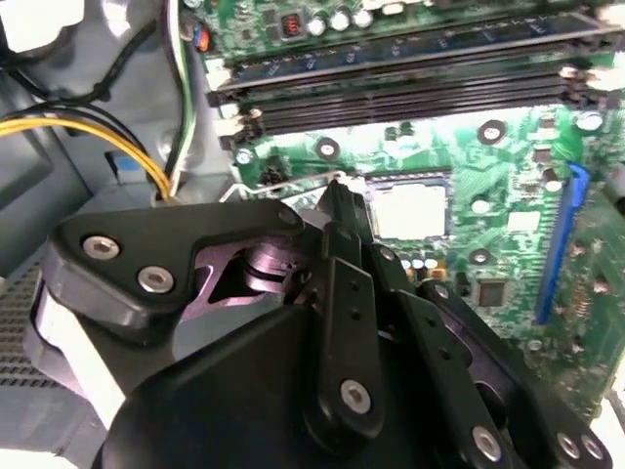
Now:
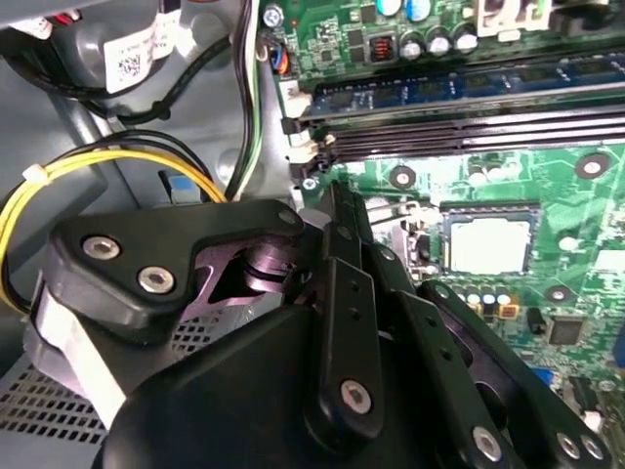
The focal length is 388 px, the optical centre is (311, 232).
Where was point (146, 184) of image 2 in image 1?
[93, 165]
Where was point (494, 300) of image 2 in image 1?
[422, 264]
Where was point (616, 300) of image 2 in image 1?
[531, 260]
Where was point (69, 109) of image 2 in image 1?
[11, 93]
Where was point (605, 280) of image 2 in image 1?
[519, 242]
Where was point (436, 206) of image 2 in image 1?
[360, 175]
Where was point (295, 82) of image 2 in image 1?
[220, 60]
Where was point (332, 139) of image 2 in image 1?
[258, 113]
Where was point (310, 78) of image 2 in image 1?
[233, 56]
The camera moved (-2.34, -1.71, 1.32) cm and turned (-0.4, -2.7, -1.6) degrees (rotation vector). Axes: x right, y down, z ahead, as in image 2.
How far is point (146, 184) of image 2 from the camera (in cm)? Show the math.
In image 1: (93, 165)
Lens distortion: small
With the camera's turn undone = (93, 165) rotated by (0.4, 2.7, 1.6) degrees = (118, 158)
Parallax in x = 118 - 146 = -28 px
Pixels from centre = 118 - 311 = -193 px
Depth = (focal length · move right - pixels from centre · move ahead) / parallax = (388 · (-2.34) - (-193) · 1.32) / (-28) = (-907.92 - (-254.76)) / (-28) = -653.16 / (-28) = 23.3 cm
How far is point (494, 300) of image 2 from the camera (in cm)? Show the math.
In image 1: (422, 264)
Lens distortion: small
With the camera's turn undone = (422, 264) rotated by (0.4, 2.7, 1.6) degrees = (441, 265)
Parallax in x = 441 - 494 = -53 px
Pixels from centre = 441 - 311 = 130 px
Depth = (focal length · move right - pixels from centre · move ahead) / parallax = (388 · (-2.34) - 130 · 1.32) / (-53) = (-907.92 - 171.6) / (-53) = -1079.52 / (-53) = 20.4 cm
